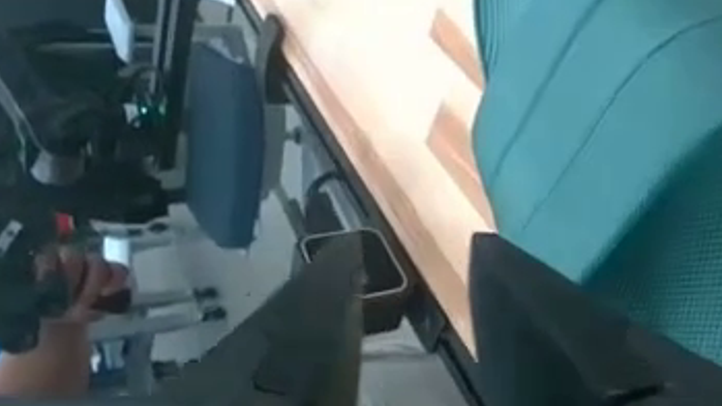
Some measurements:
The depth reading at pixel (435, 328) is 320 mm.
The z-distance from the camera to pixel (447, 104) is 305 mm.
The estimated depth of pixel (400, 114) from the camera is 342 mm.
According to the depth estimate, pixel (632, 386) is 62 mm from the camera.
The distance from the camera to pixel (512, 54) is 186 mm.
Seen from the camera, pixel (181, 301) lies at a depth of 3416 mm.
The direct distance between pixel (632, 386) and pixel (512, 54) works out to 138 mm.
